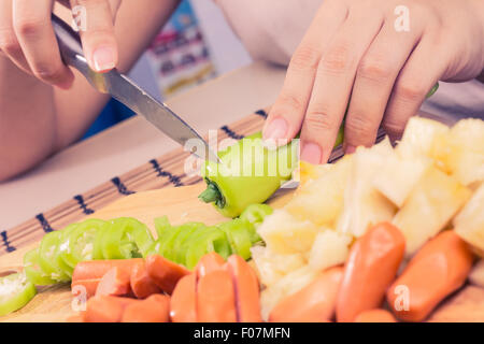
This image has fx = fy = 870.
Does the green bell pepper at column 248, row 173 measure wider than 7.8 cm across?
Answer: Nope
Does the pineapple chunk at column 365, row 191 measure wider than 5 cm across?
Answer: Nope
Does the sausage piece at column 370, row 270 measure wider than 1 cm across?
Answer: Yep
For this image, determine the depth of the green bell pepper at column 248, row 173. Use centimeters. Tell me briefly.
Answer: It's roughly 52.7 cm from the lens.
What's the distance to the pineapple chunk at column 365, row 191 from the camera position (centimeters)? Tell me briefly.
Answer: It's 42.0 cm away.
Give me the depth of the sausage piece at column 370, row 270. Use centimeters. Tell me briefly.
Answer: Somewhere near 39.1 cm.
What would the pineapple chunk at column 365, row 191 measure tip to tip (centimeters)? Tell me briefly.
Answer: Around 4.8 cm long.
